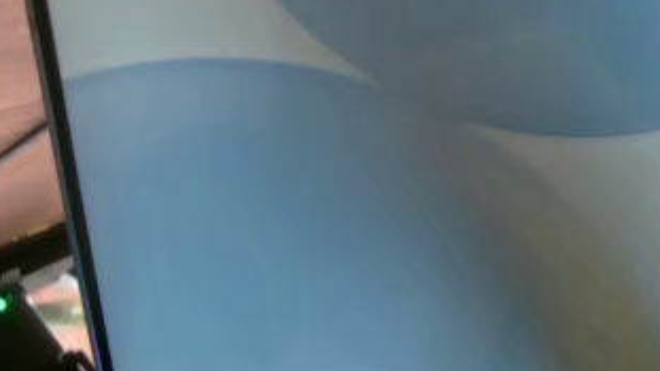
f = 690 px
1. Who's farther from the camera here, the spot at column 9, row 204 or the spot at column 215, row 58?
The spot at column 9, row 204.
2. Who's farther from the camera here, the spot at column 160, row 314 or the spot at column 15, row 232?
The spot at column 15, row 232.
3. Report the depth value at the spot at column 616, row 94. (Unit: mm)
I'd estimate 67 mm.
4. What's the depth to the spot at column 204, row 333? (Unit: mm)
Roughly 80 mm from the viewpoint.
